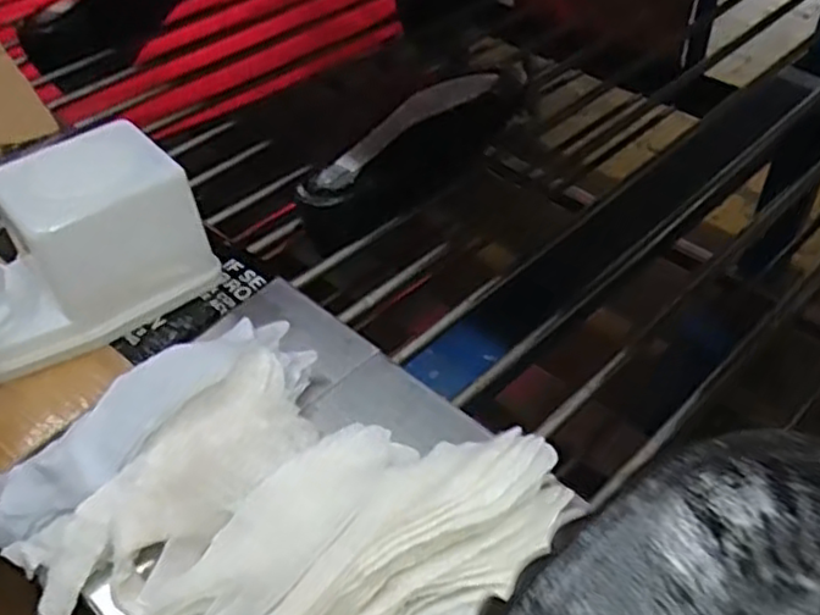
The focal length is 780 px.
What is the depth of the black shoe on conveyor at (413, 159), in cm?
74.4
